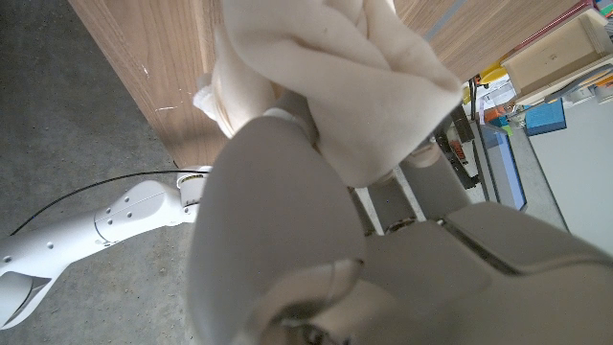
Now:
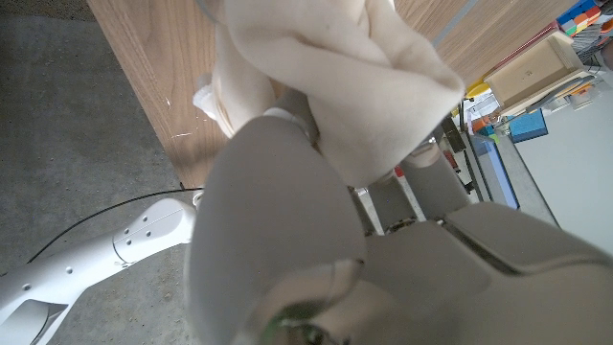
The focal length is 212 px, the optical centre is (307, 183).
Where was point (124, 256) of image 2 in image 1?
[106, 235]
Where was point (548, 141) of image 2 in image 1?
[566, 136]
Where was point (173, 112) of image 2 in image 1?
[153, 82]
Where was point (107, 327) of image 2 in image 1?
[104, 296]
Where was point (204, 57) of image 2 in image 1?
[179, 19]
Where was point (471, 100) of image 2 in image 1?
[486, 86]
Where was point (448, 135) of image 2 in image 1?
[457, 124]
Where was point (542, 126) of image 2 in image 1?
[561, 120]
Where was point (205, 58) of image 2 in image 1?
[180, 20]
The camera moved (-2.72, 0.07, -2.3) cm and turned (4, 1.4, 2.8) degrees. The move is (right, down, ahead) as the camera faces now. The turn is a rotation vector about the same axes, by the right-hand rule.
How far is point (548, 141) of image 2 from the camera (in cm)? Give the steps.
Match in image 1: (566, 136)
Lens distortion: small
Without the rotation = (566, 136) rotated by (-4, -1.4, -2.8) degrees = (548, 141)
Parallax in x = 548 - 548 = 0 px, too small to triangulate
Depth by eye ≈ 167.8 cm
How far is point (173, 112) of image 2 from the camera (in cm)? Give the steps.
Match in image 1: (153, 82)
Lens distortion: small, but non-square pixels can throw off triangulation
Depth by eye ≈ 33.7 cm
